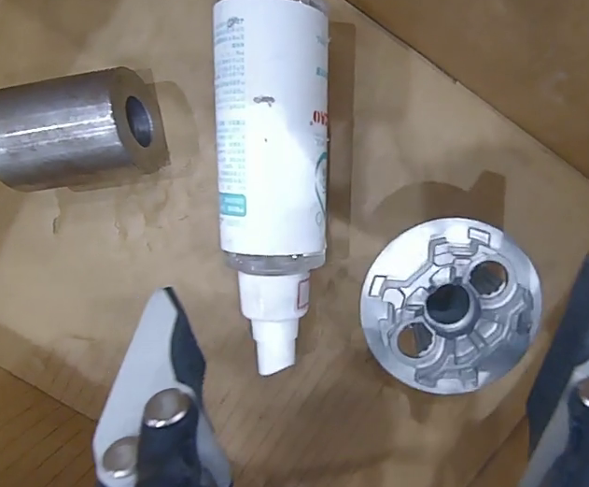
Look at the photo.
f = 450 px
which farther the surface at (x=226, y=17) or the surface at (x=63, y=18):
the surface at (x=63, y=18)
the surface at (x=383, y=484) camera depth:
21.4 cm
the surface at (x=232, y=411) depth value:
22.1 cm
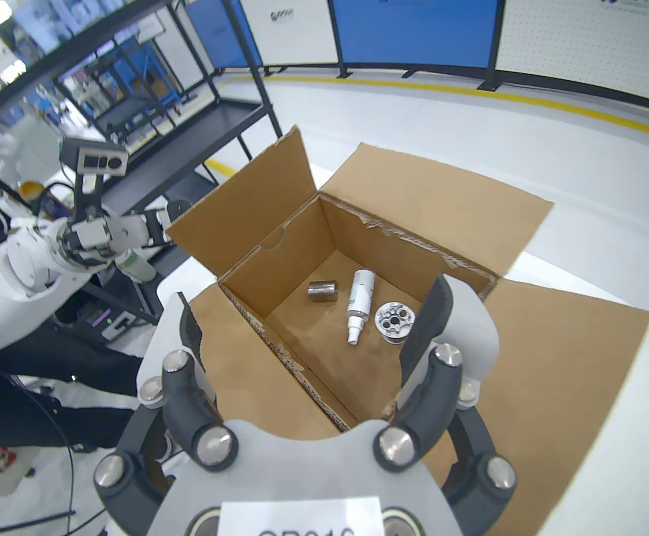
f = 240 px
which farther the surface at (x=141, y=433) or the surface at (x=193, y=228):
the surface at (x=193, y=228)
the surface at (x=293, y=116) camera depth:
237.5 cm
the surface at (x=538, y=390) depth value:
17.6 cm
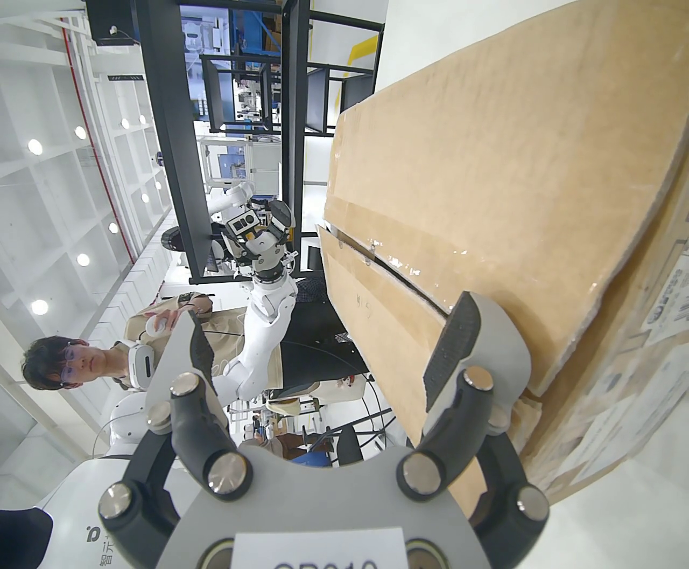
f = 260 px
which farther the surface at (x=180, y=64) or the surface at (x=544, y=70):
the surface at (x=180, y=64)
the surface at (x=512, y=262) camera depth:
8.6 cm
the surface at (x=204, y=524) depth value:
5.0 cm
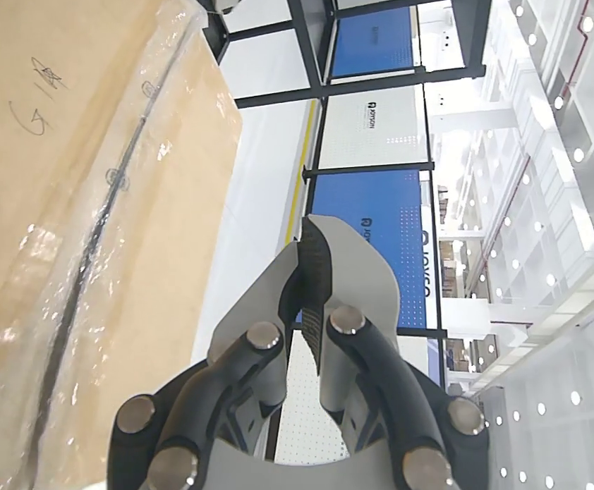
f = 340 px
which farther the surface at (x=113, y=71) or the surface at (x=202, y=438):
the surface at (x=113, y=71)
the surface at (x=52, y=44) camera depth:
14.7 cm
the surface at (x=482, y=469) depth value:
6.3 cm
